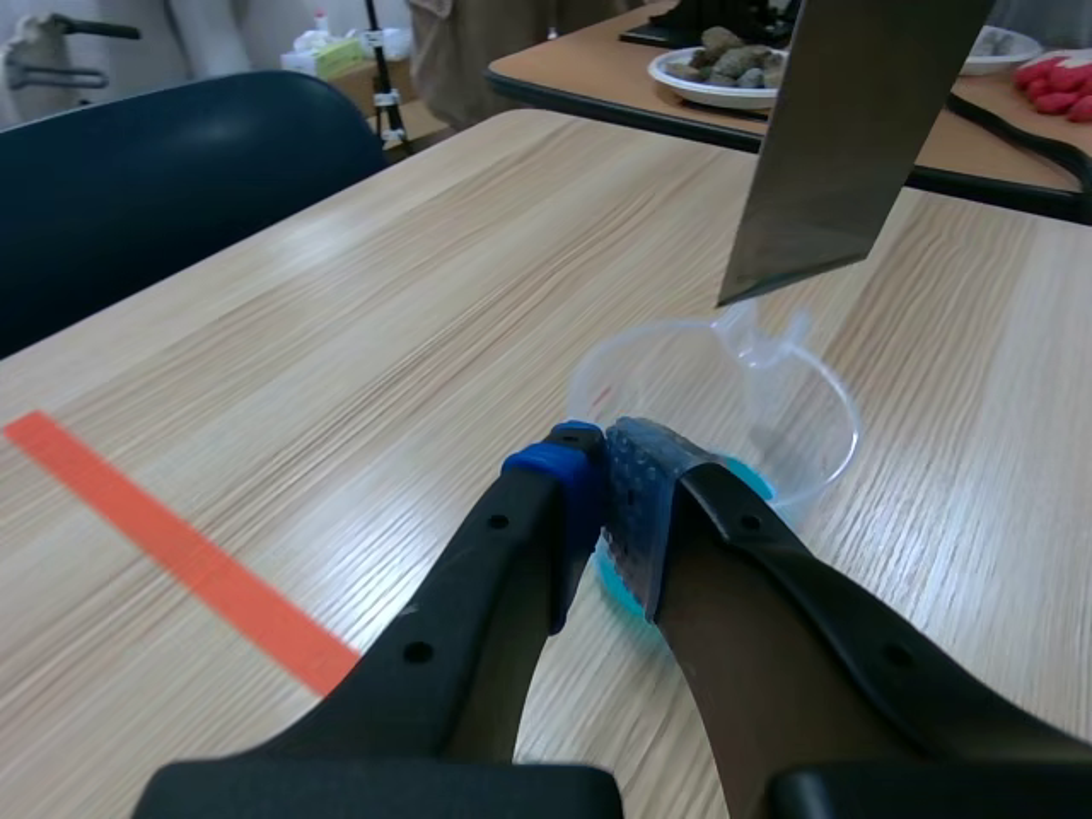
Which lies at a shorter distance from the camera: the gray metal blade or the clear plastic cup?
The closer one is the gray metal blade.
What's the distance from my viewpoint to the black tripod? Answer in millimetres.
That's 1778 mm.
